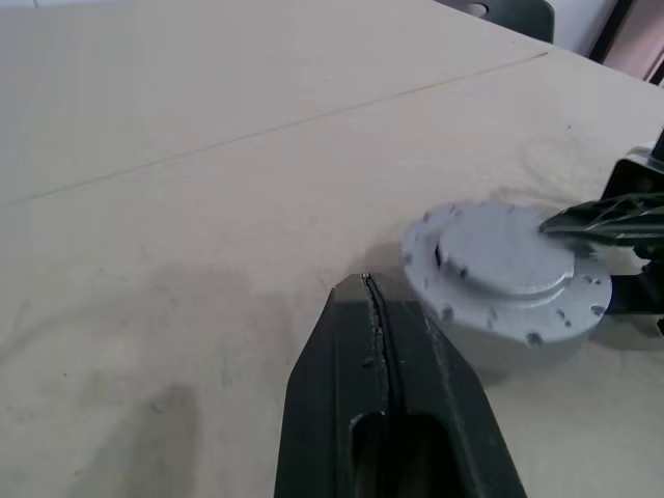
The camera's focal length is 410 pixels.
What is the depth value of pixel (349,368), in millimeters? Roughly 62 millimeters.
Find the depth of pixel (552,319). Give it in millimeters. That's 160 millimeters.
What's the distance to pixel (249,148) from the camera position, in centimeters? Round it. That's 31 centimeters.
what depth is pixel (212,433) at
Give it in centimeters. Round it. About 17 centimeters.
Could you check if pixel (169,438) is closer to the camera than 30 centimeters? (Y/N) Y.
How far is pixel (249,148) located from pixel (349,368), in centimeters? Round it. Straight line: 27 centimeters.
